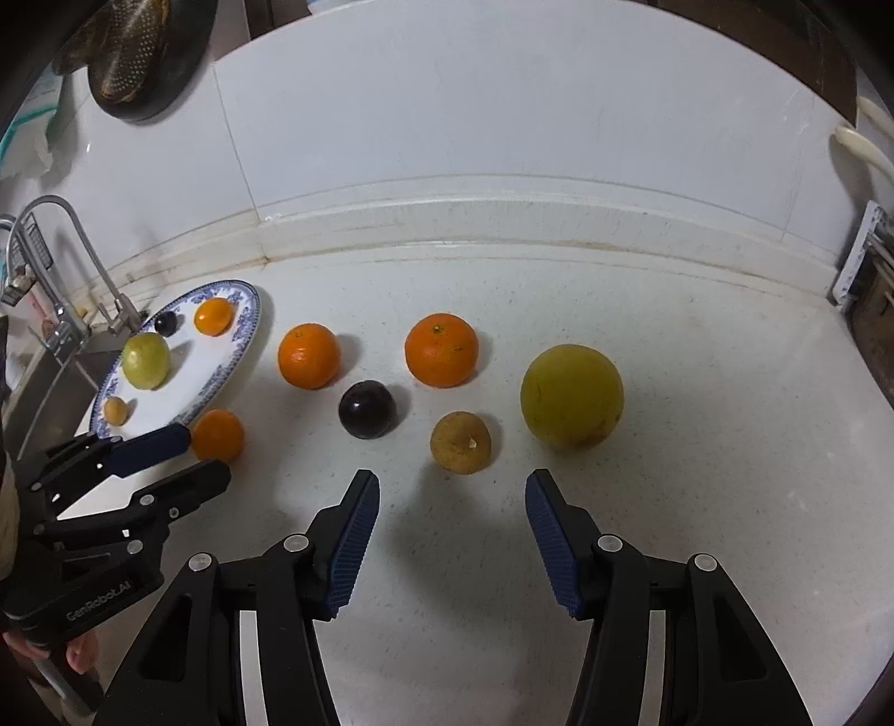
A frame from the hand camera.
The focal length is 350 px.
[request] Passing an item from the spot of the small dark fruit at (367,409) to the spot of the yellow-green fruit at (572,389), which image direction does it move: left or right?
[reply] Right.
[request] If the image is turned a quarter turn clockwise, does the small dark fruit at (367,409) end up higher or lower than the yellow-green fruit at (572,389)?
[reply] Higher.
